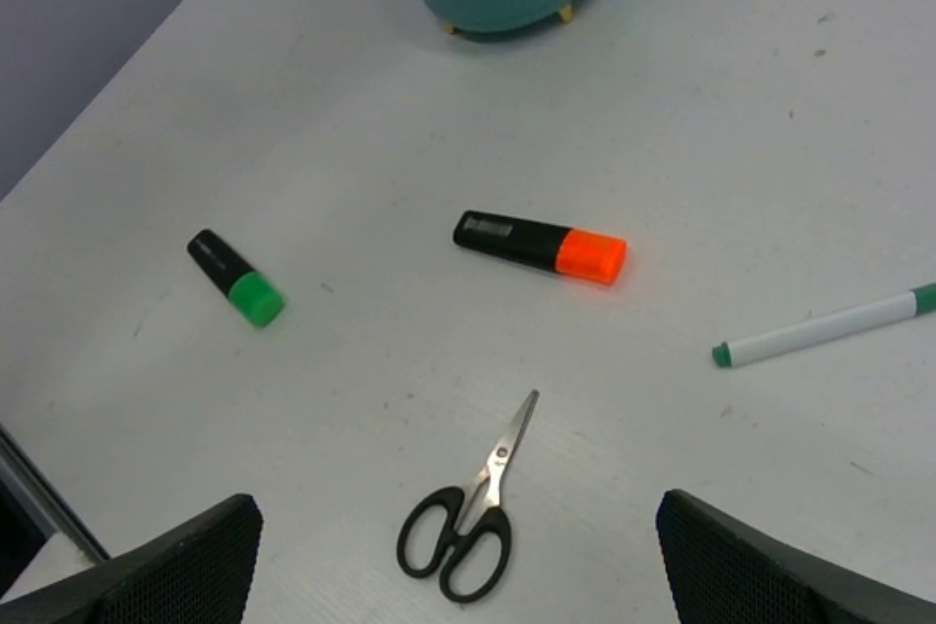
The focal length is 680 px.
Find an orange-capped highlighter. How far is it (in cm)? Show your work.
Pixel: (567, 252)
Opposite edges: (534, 268), (544, 224)
Size in the image = sqrt((544 - 534)^2 + (268 - 224)^2) = 45 px
Real size ≈ 2.6 cm
Distance = focal length * real size / size in the image = 680 * 2.6 / 45 = 39.3 cm
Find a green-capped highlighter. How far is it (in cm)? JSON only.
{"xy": [240, 283], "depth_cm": 45.0}
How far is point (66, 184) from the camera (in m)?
0.594
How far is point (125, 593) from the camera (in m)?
0.091
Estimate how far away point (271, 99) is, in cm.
54.5
